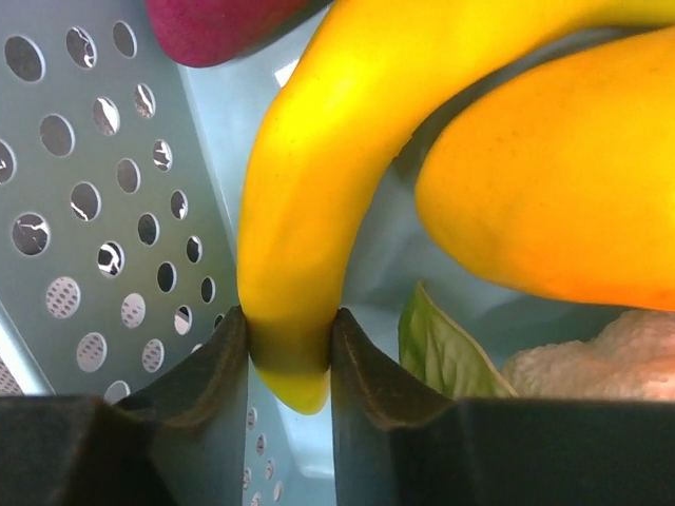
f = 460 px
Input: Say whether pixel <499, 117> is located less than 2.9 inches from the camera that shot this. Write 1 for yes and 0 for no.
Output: 0
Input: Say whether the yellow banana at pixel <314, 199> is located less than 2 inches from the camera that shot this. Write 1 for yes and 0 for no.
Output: 0
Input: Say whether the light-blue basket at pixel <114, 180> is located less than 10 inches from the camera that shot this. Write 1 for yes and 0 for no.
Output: 1
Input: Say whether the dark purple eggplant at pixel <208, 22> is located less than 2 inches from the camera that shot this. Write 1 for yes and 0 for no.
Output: 0
